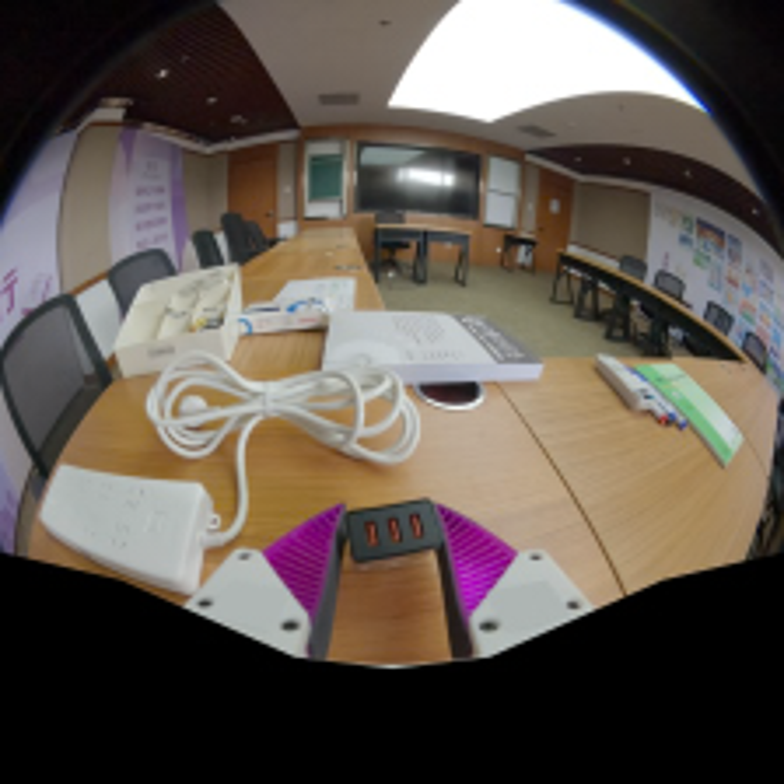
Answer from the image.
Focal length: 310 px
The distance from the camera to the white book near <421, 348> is 15.3 inches.
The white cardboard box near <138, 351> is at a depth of 13.3 inches.
